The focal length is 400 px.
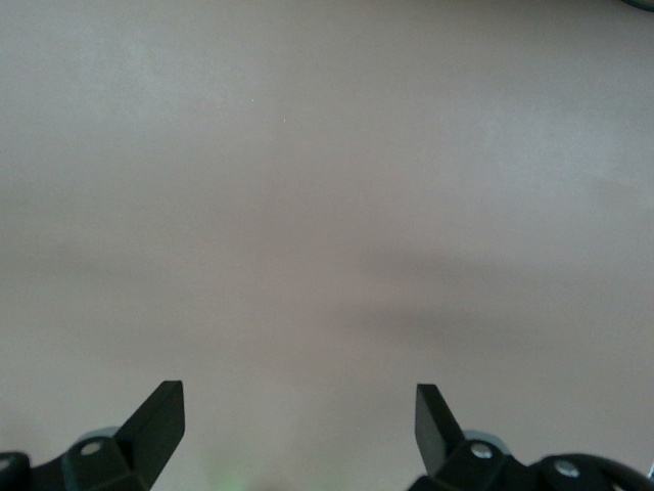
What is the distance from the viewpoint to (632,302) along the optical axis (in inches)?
24.53

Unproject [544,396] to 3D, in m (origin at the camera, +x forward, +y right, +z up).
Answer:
(0.655, 0.359, -0.249)

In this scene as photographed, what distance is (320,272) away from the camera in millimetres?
586

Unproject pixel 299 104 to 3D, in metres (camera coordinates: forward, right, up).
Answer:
(0.532, -0.040, 0.192)

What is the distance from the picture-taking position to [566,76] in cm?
53.9

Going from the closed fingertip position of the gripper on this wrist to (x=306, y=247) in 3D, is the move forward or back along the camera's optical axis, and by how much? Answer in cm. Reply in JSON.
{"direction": "forward", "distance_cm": 41.2}

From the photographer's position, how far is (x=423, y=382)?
63.8 centimetres

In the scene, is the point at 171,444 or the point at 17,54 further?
the point at 17,54

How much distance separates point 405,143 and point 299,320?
0.30m

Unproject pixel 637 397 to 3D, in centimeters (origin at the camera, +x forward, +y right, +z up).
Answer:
(66.4, 52.1, -25.4)

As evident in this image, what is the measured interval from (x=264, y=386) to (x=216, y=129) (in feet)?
1.29

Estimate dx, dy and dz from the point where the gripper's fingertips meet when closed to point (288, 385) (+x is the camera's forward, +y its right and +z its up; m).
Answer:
(0.463, -0.054, -0.159)

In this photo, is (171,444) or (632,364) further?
(632,364)

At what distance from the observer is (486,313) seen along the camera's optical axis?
61.6 cm

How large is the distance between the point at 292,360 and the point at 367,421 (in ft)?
0.55

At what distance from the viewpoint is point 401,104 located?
0.54 metres

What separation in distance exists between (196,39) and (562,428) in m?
0.83

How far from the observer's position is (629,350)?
64.3 cm

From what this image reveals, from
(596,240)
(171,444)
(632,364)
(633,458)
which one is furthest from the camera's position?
(633,458)

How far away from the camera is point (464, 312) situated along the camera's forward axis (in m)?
0.61

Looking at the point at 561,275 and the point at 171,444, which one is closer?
the point at 171,444

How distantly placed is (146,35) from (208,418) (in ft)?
1.85

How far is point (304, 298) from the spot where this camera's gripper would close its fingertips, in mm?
431

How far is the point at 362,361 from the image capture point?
624 mm

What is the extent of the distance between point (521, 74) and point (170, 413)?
0.59 m

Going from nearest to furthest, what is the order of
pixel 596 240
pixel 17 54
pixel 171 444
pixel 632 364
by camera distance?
pixel 171 444 < pixel 17 54 < pixel 596 240 < pixel 632 364

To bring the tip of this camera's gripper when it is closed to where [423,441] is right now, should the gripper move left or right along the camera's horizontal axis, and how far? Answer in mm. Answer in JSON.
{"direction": "right", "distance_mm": 43}
